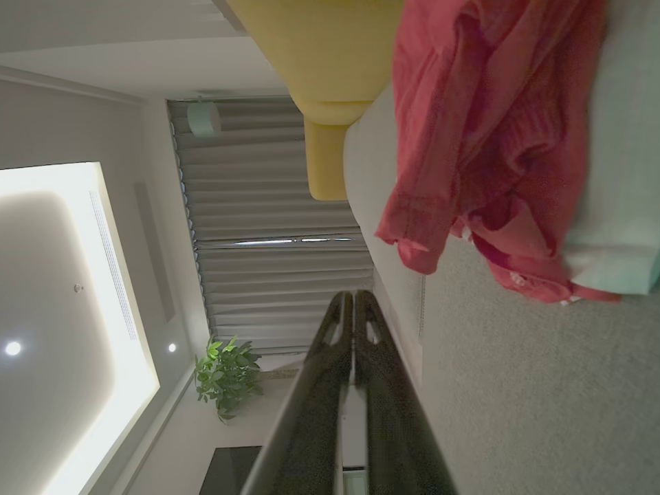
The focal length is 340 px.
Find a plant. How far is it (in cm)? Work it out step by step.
Pixel: (226, 368)
Edge pixels: (198, 398), (254, 353)
Apparent span = sqrt((254 - 198)^2 + (398 - 353)^2) = 72 px
Real span ≈ 71.2 cm
Depth = focal length * real span / apparent span = 340 * 71.2 / 72 = 336.2 cm
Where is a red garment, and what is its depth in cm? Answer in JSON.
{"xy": [495, 59], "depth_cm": 11.4}
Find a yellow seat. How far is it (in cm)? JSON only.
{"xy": [324, 38], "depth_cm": 60.7}
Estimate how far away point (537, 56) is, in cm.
11.7
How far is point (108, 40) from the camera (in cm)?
149.5
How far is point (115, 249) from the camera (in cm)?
282.6
